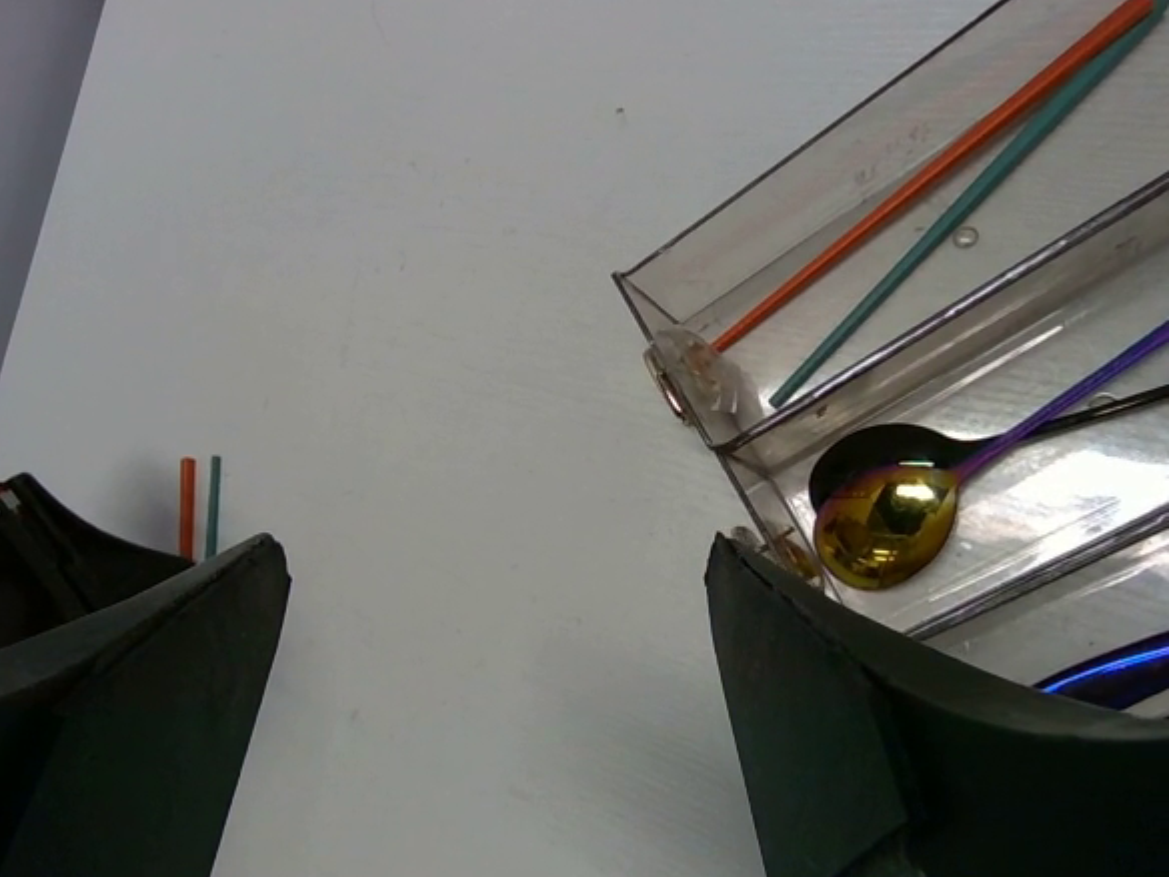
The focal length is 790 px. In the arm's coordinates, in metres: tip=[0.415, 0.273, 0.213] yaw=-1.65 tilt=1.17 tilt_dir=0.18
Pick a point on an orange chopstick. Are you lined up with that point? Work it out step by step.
Orange chopstick: at (1077, 53)
Spot straight below the gripper: (758, 598)
Error right in the picture ≈ 0.128 m
Error up in the picture ≈ 0.192 m
Picture right, in the arm's axes = (cos(yaw), sin(yaw)) = (cos(-1.65), sin(-1.65)) = (-0.079, -0.997)
Picture up, in the arm's axes = (-sin(yaw), cos(yaw)) = (0.997, -0.079)
Move = error right * picture right + error up * picture up = 0.128 * (-0.079, -0.997) + 0.192 * (0.997, -0.079) = (0.181, -0.143) m
Target = tip + move = (0.415, 0.273) + (0.181, -0.143) = (0.596, 0.130) m
Length of the move = sqrt(0.181^2 + (-0.143)^2) = 0.231 m
Lined up (within 0.02 m)? 0.231 >= 0.02, so no
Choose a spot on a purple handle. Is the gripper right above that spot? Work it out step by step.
Purple handle: at (989, 453)
Spot straight below the gripper: (758, 598)
Error right in the picture ≈ 0.086 m
Error up in the picture ≈ 0.049 m
Picture right, in the arm's axes = (cos(yaw), sin(yaw)) = (cos(-1.65), sin(-1.65)) = (-0.079, -0.997)
Picture up, in the arm's axes = (-sin(yaw), cos(yaw)) = (0.997, -0.079)
Move = error right * picture right + error up * picture up = 0.086 * (-0.079, -0.997) + 0.049 * (0.997, -0.079) = (0.042, -0.090) m
Target = tip + move = (0.415, 0.273) + (0.042, -0.090) = (0.457, 0.183) m
Length of the move = sqrt(0.042^2 + (-0.090)^2) = 0.099 m
Lined up (within 0.02 m)? 0.099 >= 0.02, so no
